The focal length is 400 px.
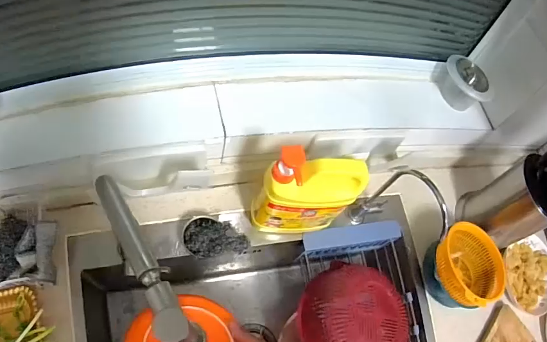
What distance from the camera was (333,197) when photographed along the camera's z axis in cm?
57.4

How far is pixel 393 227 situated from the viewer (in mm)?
792

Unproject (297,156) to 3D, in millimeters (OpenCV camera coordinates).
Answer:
(31, -20, 510)

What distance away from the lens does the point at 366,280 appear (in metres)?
0.71

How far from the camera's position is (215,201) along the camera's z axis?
0.72 m

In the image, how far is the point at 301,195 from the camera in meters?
0.56

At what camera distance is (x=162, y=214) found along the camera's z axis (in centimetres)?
66.9

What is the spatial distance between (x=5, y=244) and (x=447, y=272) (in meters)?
0.76

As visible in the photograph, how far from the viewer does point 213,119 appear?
2.135ft

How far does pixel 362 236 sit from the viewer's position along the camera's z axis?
0.77 m

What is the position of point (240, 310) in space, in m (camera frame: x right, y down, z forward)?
(-0.069, 0.304, 0.825)

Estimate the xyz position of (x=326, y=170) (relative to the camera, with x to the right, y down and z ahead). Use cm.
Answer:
(7.4, -0.1, 55.1)

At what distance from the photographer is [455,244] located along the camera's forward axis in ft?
2.42
